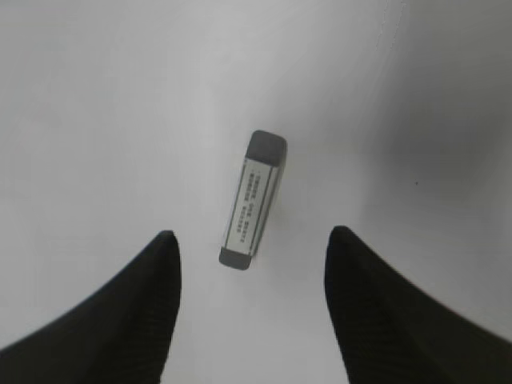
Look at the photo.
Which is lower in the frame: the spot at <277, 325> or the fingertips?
The spot at <277, 325> is lower in the frame.
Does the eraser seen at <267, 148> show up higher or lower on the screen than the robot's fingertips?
In the picture, the eraser seen at <267, 148> appears higher than the robot's fingertips.
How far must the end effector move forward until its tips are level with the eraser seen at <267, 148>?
Something like 60 millimeters.
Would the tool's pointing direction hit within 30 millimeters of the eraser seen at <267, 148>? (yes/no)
Yes
